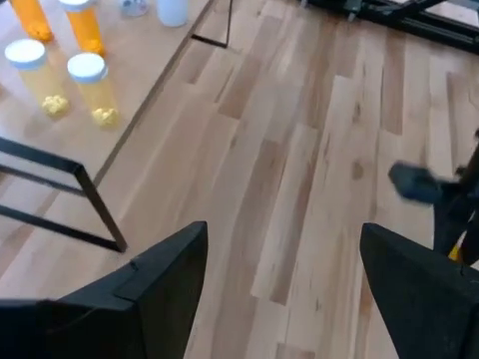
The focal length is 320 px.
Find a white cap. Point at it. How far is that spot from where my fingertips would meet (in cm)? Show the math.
Where the fingertips would meet: pixel (291, 238), depth ≈ 11.0 cm
White cap: pixel (87, 68), depth ≈ 24.1 cm
Forward = object depth − fingertip depth = 24.1 − 11.0 = 13.1 cm
Right of the fingertips ≈ -14.1 cm
Down from the fingertips ≈ -10.5 cm
Straight-line distance = √(forward² + right² + down²) = √(13.1² + (-14.1)² + (-10.5)²) = 21.9 cm
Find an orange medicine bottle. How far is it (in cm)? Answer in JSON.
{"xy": [38, 23], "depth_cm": 31.6}
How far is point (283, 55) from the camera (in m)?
0.60
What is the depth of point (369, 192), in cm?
47.6
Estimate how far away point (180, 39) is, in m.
0.36
